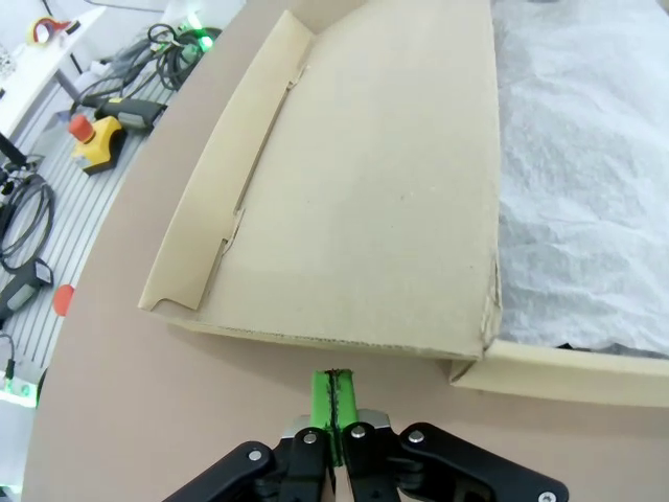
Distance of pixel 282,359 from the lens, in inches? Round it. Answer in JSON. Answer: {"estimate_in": 10}
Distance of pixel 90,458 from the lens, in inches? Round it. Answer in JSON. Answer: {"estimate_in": 9}
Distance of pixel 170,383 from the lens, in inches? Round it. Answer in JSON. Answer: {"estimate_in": 10}
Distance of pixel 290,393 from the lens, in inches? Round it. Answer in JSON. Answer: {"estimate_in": 9}
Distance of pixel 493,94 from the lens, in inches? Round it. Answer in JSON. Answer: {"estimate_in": 6}
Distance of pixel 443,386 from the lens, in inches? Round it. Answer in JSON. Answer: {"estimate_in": 8}
